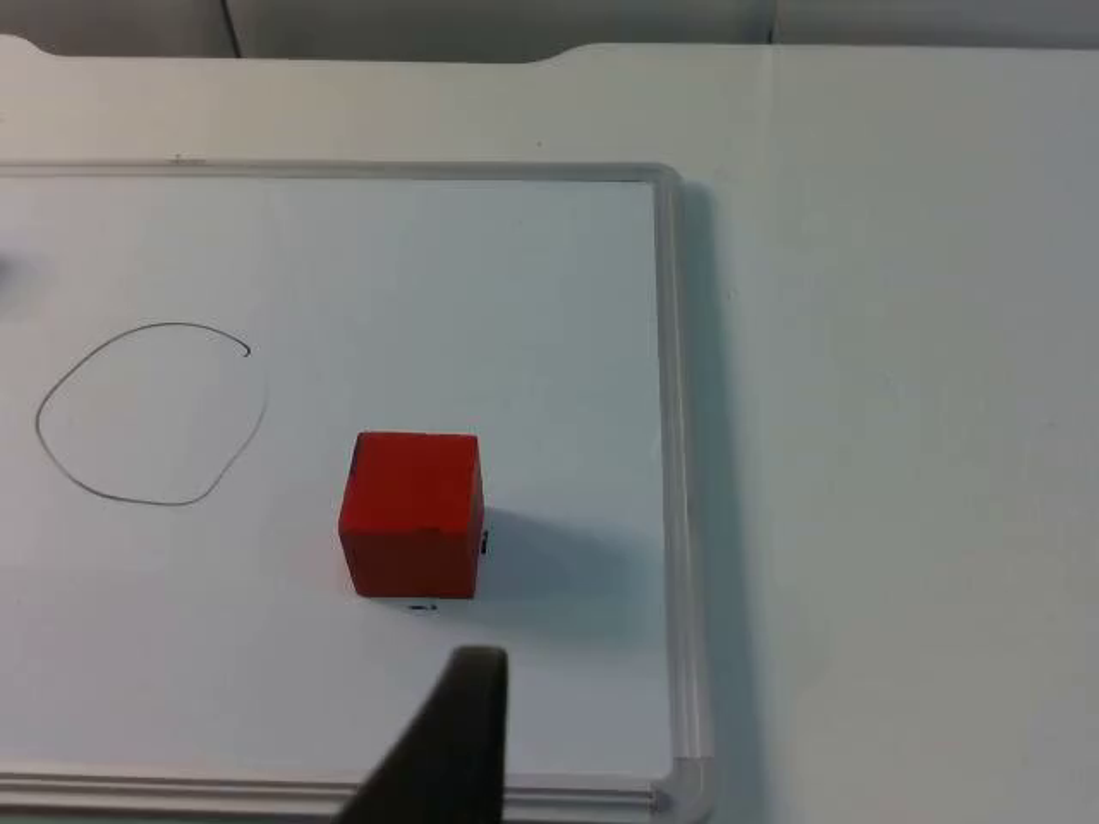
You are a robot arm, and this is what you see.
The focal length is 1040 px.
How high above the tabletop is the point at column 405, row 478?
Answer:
6.0cm
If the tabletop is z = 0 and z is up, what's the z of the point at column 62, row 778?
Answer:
0.0cm
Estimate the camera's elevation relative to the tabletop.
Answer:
37.4cm
